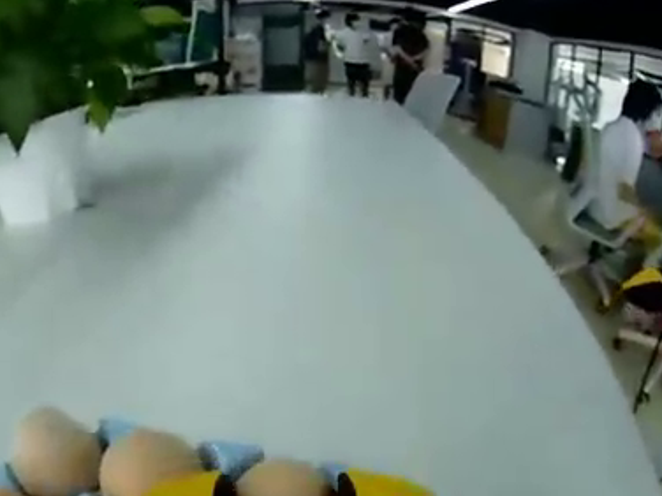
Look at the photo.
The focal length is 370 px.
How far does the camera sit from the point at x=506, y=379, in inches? I'd say 8.2 in.
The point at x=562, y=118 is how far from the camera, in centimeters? Looks like 463.2 cm.
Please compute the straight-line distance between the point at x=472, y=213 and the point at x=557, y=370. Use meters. 0.251 m or so.
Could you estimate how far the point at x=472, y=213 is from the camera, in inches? The camera is 17.2 in from the point at x=472, y=213.
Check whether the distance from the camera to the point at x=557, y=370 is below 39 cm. yes
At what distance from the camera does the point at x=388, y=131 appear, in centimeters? Somewhere near 82.7 cm.
